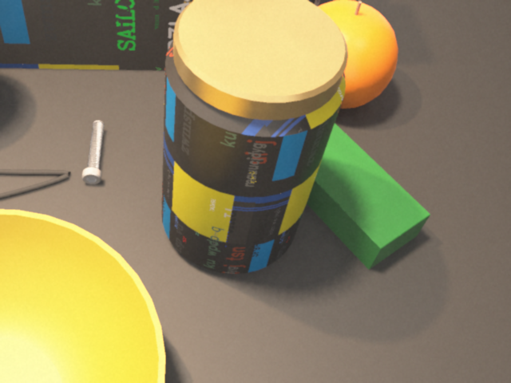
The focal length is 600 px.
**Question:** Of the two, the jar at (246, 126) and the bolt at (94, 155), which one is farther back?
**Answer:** The bolt

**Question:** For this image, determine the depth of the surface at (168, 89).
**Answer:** 28.6 centimetres

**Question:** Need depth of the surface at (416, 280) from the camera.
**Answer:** 39.3 centimetres

